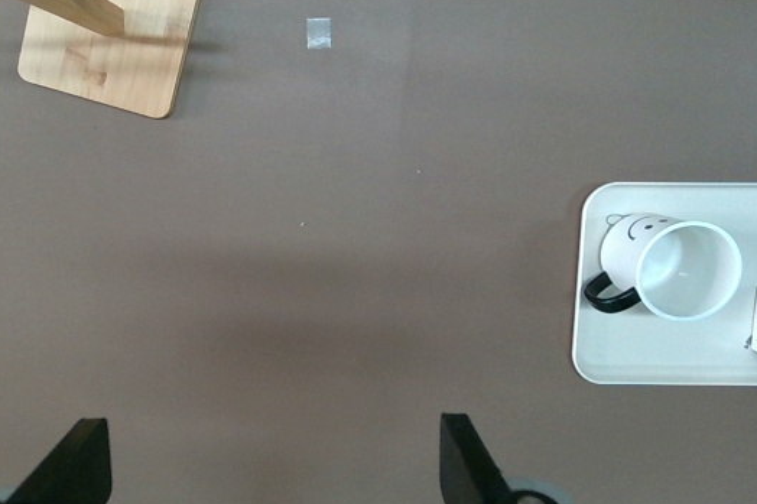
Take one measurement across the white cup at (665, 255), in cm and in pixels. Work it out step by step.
True span ≈ 9.0 cm
Edges: (659, 315), (670, 219)
Span in the image = √((670 - 659)² + (315 - 219)²) = 97 px
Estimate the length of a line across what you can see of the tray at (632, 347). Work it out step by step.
True span ≈ 21.9 cm
Edges: (671, 383), (673, 184)
Span in the image = √((673 - 671)² + (383 - 184)²) = 199 px
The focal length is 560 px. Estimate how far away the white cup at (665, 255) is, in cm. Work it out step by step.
Distance from the camera = focal length · true span / span in the image = 560 · 9.0 / 97 = 52.0 cm
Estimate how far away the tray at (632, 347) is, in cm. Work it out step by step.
Distance from the camera = focal length · true span / span in the image = 560 · 21.9 / 199 = 61.6 cm
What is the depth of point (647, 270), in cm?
58.5
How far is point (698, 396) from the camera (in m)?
0.61
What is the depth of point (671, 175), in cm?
57.5
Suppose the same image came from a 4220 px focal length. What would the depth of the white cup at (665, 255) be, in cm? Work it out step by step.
Distance from the camera = focal length · true span / span in the image = 4220 · 9.0 / 97 = 391.5 cm
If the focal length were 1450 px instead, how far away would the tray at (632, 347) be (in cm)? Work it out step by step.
Distance from the camera = focal length · true span / span in the image = 1450 · 21.9 / 199 = 159.6 cm
